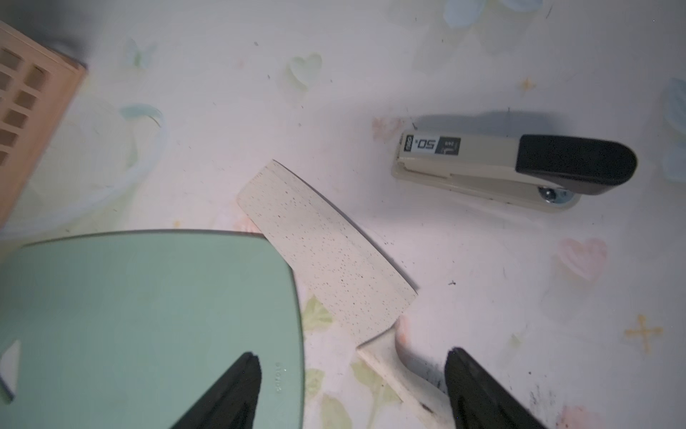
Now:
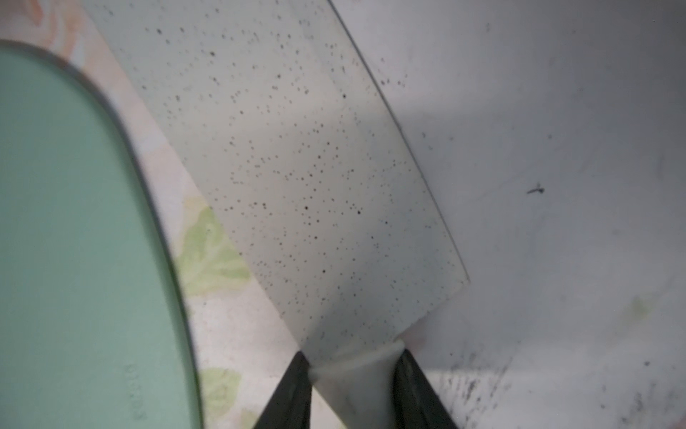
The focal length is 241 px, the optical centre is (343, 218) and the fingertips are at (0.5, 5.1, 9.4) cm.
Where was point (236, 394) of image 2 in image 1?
[321, 384]
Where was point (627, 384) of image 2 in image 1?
[523, 385]
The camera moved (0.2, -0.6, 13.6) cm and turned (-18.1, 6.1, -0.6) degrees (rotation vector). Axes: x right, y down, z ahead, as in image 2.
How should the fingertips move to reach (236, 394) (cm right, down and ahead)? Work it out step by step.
Same point in image 1: (321, 384)
Lens distortion: small
Without the rotation = (321, 384) rotated by (18.1, -6.1, 0.6) degrees = (298, 290)
Shift in y = 290 - 394 = -104 px
Pixels from centre = 290 - 218 = 72 px
Depth = (focal length * move down - pixels from centre * move ahead) / shift = (241 * (-0.6) - 72 * 13.6) / (-104) = (-144.6 - 979.2) / (-104) = -1123.8 / (-104) = 10.8 cm
Right of the camera: about -4.8 cm
Down from the camera: about 7.4 cm
Offset = (right, down, depth) - fingertips = (-4.8, 7.4, 10.8) - (0.5, 5.1, 9.4) = (-5.3, 2.3, 1.4) cm
Between the fingers? no
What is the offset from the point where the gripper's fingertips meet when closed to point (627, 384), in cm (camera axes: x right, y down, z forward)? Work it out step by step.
Same point in image 1: (523, 385)
Lens distortion: small
Without the rotation = (523, 385) rotated by (18.1, -6.1, 0.6) degrees = (464, 285)
Shift in x = 464 - 627 = -163 px
Pixels from centre = 464 - 343 = 121 px
Depth = (focal length * move right - pixels from centre * move ahead) / shift = (241 * 0.2 - 121 * 13.6) / (-163) = (48.2 - 1645.6) / (-163) = -1597.4 / (-163) = 9.8 cm
Right of the camera: about 11.7 cm
Down from the camera: about 6.3 cm
Offset = (right, down, depth) - fingertips = (11.7, 6.3, 9.8) - (0.5, 5.1, 9.4) = (11.2, 1.2, 0.4) cm
Between the fingers? no
